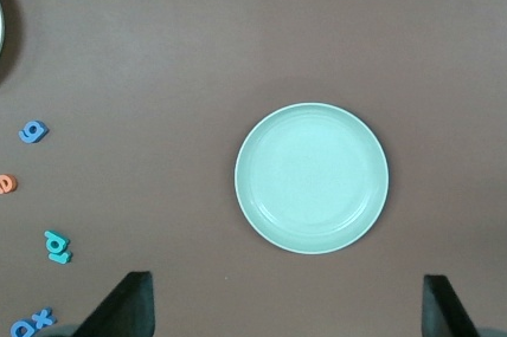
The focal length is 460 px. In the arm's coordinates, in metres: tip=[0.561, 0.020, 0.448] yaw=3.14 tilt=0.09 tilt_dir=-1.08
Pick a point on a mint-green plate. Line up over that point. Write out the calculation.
Mint-green plate: pixel (310, 164)
Where the gripper would land: (325, 150)
Offset right in the image ≈ -0.020 m
Offset up in the image ≈ -0.020 m
Image right, in the arm's axes = (cos(yaw), sin(yaw)) = (cos(3.14), sin(3.14)) = (-1.000, 0.002)
Image up, in the arm's axes = (-sin(yaw), cos(yaw)) = (-0.002, -1.000)
Move = offset right × image right + offset up × image up = -0.020 × (-1.000, 0.002) + (-0.020) × (-0.002, -1.000) = (0.020, 0.020) m
Target = tip + move = (0.561, 0.020) + (0.020, 0.020) = (0.581, 0.040) m
Distance to move = √(0.020² + 0.020²) = 0.028 m
Lined up before the move (within 0.02 m)? 0.028 ≥ 0.02, so no
